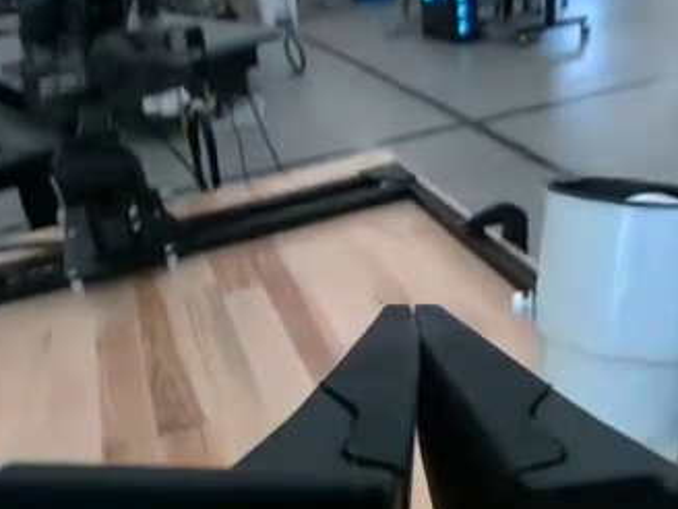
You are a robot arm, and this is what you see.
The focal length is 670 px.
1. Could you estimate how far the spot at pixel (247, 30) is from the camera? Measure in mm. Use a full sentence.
From the viewpoint of this photo, the spot at pixel (247, 30) is 1251 millimeters away.
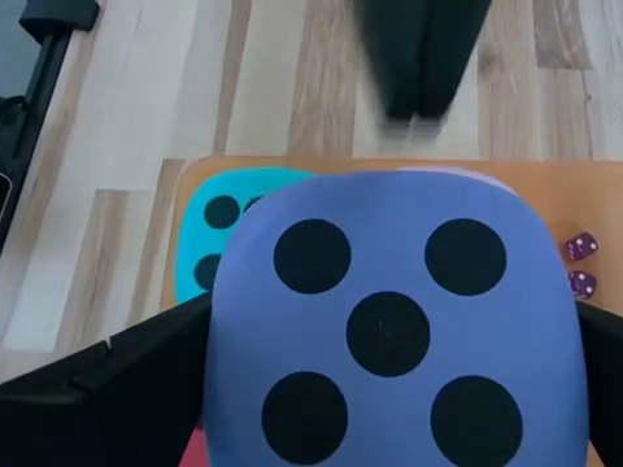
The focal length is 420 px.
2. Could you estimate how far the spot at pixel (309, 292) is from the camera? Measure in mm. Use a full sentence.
From the viewpoint of this photo, the spot at pixel (309, 292) is 84 millimeters away.
